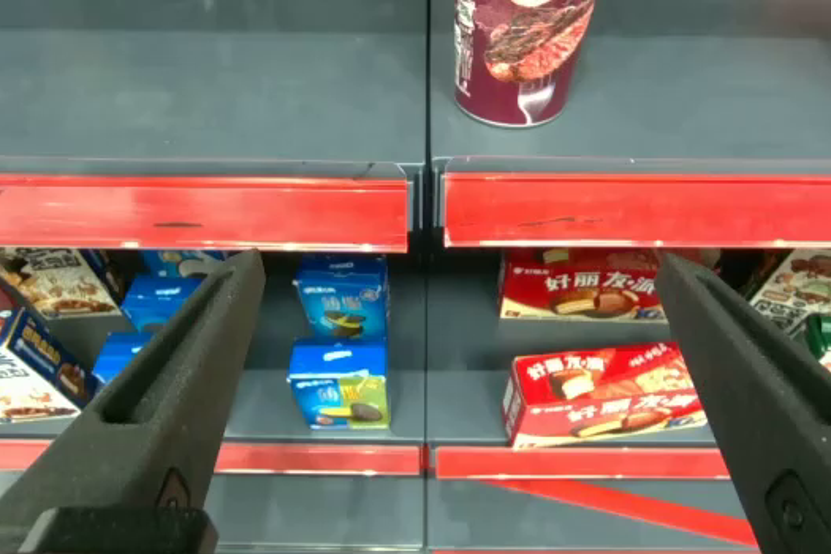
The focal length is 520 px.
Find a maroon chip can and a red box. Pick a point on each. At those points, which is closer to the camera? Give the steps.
Maroon chip can: pixel (518, 37), depth ≈ 25.8 cm
Red box: pixel (610, 393), depth ≈ 52.1 cm
Comparison: 25.8 < 52.1
Closer: maroon chip can
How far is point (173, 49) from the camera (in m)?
0.350
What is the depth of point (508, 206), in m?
0.280
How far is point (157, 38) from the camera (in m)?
0.359
